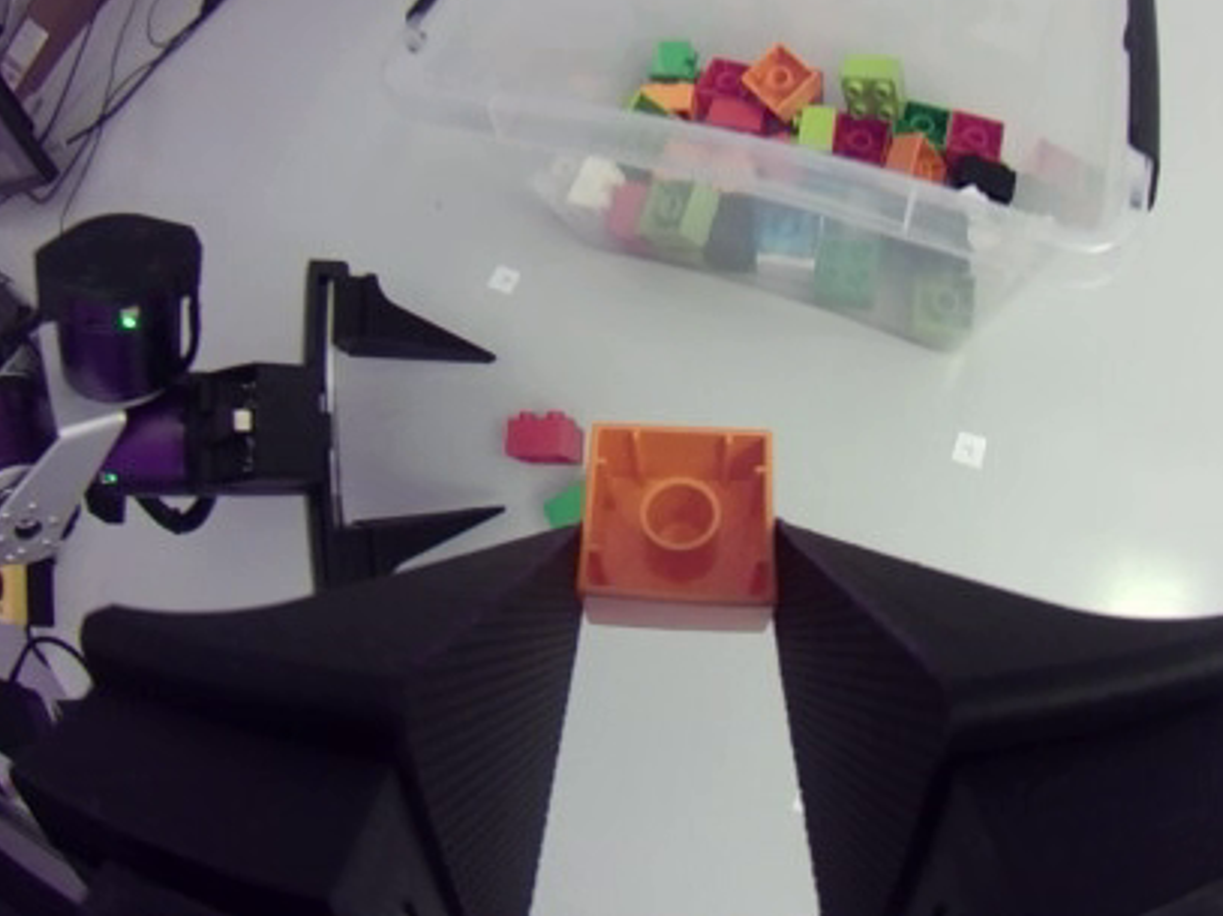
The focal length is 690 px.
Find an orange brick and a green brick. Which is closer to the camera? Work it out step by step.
Orange brick: pixel (674, 542), depth ~ 10.0 cm
Green brick: pixel (869, 70), depth ~ 33.6 cm
Comparison: 10.0 < 33.6
Closer to the camera: orange brick
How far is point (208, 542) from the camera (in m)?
0.398
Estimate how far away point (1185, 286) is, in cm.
31.8
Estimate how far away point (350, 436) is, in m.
0.396
